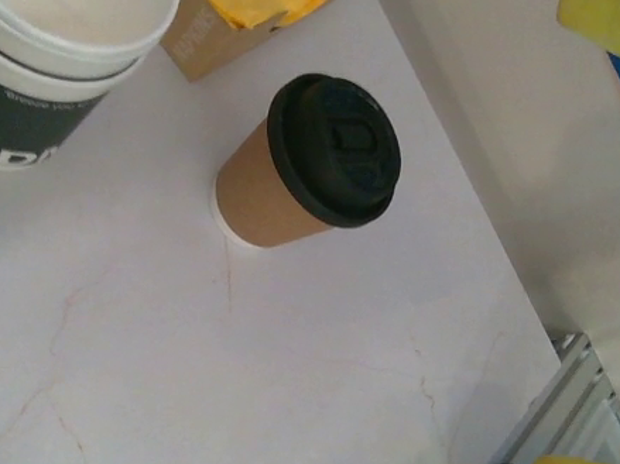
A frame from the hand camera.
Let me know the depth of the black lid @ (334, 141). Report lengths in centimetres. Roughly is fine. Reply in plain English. From the viewpoint of this photo, the black lid @ (334, 141) is 28 centimetres away.
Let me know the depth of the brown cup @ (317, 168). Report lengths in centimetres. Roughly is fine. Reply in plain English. From the viewpoint of this photo, the brown cup @ (317, 168) is 28 centimetres away.
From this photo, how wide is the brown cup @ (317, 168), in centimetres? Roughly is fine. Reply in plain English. Side to side, the width of the brown cup @ (317, 168) is about 8 centimetres.
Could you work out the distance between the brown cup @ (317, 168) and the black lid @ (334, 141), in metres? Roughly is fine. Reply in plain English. The actual distance between the brown cup @ (317, 168) and the black lid @ (334, 141) is close to 0.02 metres.
